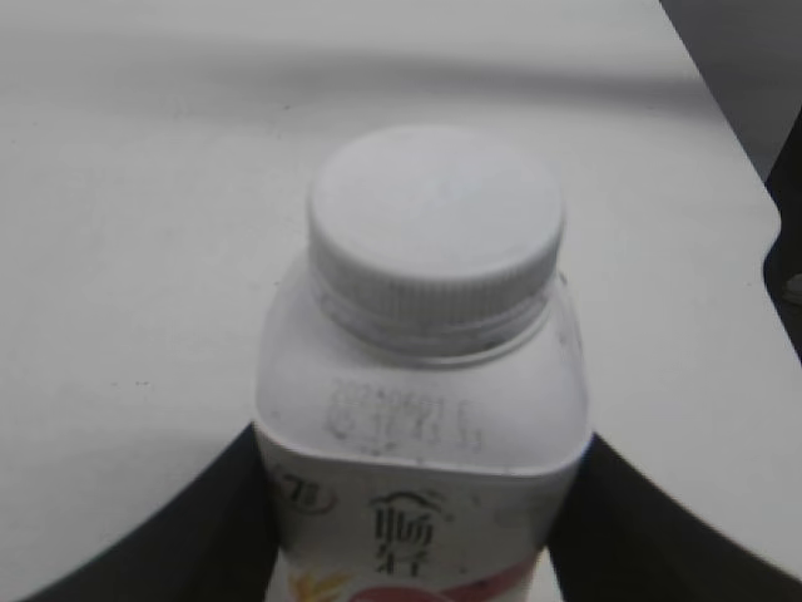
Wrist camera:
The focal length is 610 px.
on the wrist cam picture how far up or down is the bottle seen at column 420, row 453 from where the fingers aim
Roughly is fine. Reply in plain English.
On the wrist cam picture, the bottle seen at column 420, row 453 is away from where the fingers aim, vertically, by 2 centimeters up.
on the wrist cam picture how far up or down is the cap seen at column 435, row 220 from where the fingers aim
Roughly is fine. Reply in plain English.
On the wrist cam picture, the cap seen at column 435, row 220 is away from where the fingers aim, vertically, by 5 centimeters up.
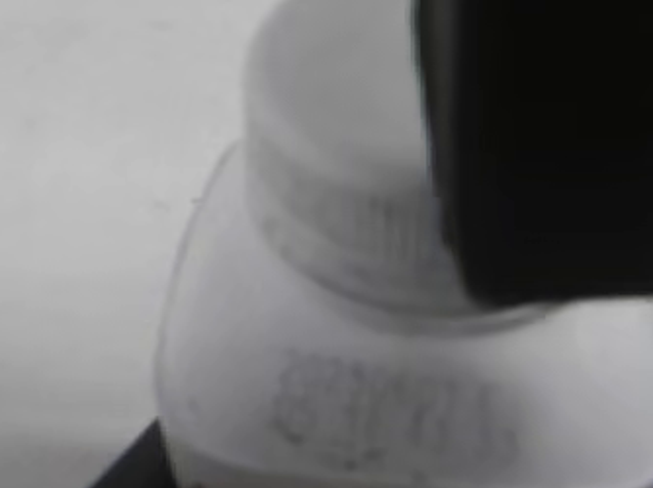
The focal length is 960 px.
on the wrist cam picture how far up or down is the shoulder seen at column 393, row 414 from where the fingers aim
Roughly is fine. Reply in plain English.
On the wrist cam picture, the shoulder seen at column 393, row 414 is away from where the fingers aim, vertically, by 3 centimeters up.
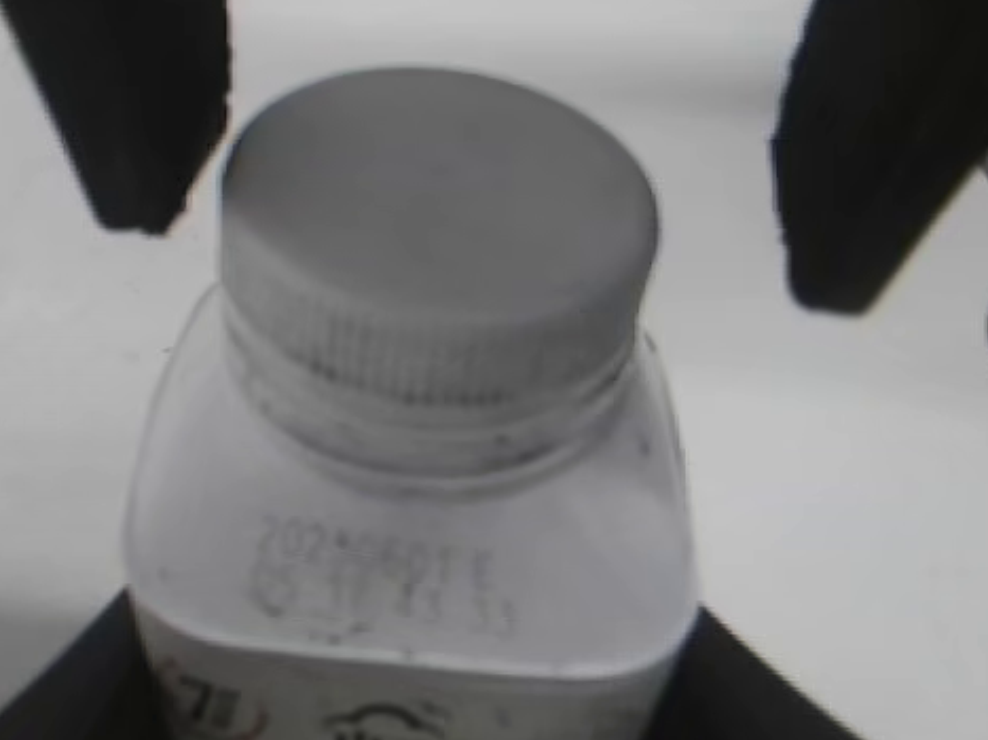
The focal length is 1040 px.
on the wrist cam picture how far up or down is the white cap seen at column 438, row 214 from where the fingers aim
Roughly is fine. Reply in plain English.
On the wrist cam picture, the white cap seen at column 438, row 214 is away from where the fingers aim, vertically, by 6 centimeters up.
